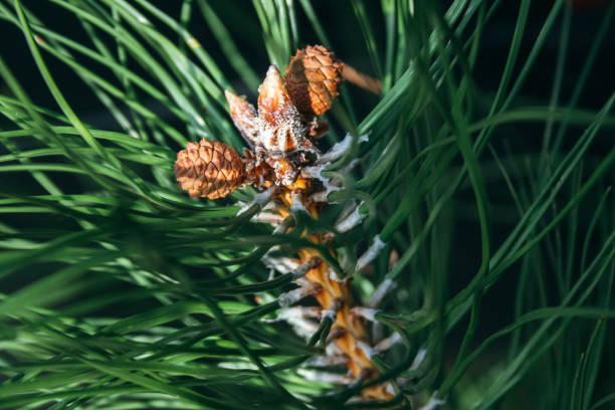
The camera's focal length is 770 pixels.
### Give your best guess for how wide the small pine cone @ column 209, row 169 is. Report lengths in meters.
0.014 metres

